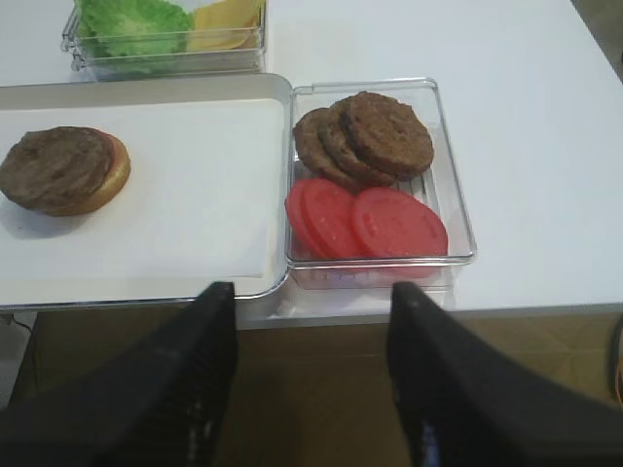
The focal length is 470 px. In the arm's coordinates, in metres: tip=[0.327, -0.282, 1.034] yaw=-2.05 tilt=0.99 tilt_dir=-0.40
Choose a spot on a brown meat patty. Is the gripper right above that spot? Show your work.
Brown meat patty: pixel (56, 165)
Going straight down, the gripper lands at: (349, 457)
Gap right in the image ≈ -0.235 m
Gap up in the image ≈ 0.218 m
Image right, in the arm's axes = (cos(yaw), sin(yaw)) = (cos(-2.05), sin(-2.05)) = (-0.461, -0.887)
Image up, in the arm's axes = (-sin(yaw), cos(yaw)) = (0.887, -0.461)
Move = gap right × image right + gap up × image up = -0.235 × (-0.461, -0.887) + 0.218 × (0.887, -0.461) = (0.302, 0.108) m
Target = tip + move = (0.327, -0.282) + (0.302, 0.108) = (0.629, -0.174) m
Distance to move = √(0.302² + 0.108²) = 0.321 m
Lined up (within 0.02 m)? 0.321 ≥ 0.02, so no
